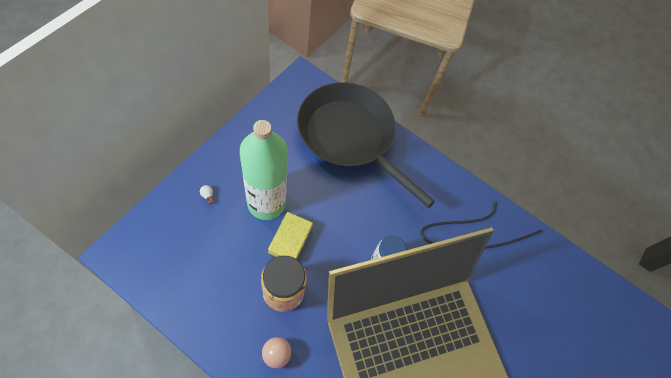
The distance between the lens and the bulb at pixel (207, 193) is 42 in.
Comparing how far the bottle at pixel (264, 171) and the pan at pixel (352, 129) are from the camera, the farther is the pan.
The ball at pixel (276, 352) has a depth from the camera of 36 in.
Seen from the camera, the spot at (162, 244) lies at a depth of 41 in.
From the bottle at pixel (264, 171) to the pan at pixel (352, 129) it is 15 in.
Depth comparison of the spot at (602, 208) and the spot at (163, 196): the farther is the spot at (602, 208).
Between the spot at (521, 13) and the spot at (271, 344), the nearer to the camera turns out to be the spot at (271, 344).
Between the ball at pixel (276, 352) and the bulb at pixel (207, 193), the distance is 15 in.
